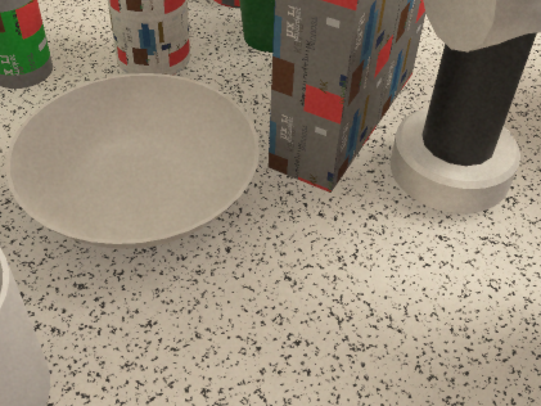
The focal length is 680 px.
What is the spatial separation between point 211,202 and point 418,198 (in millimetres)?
159

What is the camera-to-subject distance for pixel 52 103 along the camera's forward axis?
0.53 metres

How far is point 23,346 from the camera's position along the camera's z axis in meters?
0.37

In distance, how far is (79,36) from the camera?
0.67m

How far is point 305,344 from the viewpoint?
0.44 m

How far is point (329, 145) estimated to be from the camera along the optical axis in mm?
504

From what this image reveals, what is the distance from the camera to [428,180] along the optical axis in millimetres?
509

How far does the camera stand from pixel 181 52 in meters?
0.62

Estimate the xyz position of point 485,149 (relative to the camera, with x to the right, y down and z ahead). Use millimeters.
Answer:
(158, -39, 504)

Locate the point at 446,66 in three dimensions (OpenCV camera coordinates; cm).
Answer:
(12.2, -9.5, 47.1)

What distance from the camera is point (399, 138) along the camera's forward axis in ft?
1.75

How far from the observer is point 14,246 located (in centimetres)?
49.2

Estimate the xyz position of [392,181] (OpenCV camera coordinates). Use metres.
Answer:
(0.098, -0.017, 0.549)
